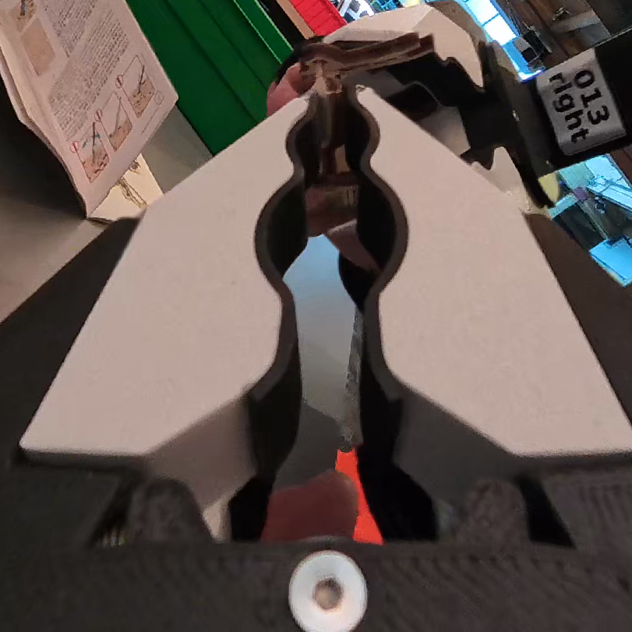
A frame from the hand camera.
Q1. which is nearer, the point at [231, 85] or the point at [499, 231]
A: the point at [499, 231] B: the point at [231, 85]
A1. A

Q2. Distance of the point at [478, 230] relative to the point at [86, 171]?
A: 43.0 centimeters B: 67.8 centimeters C: 106.9 centimeters D: 27.2 centimeters
A2. D

Q3. Relative to the camera, is the point at [478, 230] farther off than the point at [31, 587]?
A: Yes B: No
A3. A

Q4. distance from camera to the point at [455, 476]?
A: 7.3 centimeters B: 3.1 centimeters C: 4.7 centimeters
A4. A

Q5. Along the viewing direction, how far away is the point at [86, 171]?
A: 15.8 centimeters B: 8.0 centimeters C: 62.6 centimeters D: 31.5 centimeters
A5. D

Q6. Depth of the point at [344, 161] from the viewer?
A: 18.6 centimeters B: 13.0 centimeters C: 26.7 centimeters D: 9.1 centimeters
A6. B

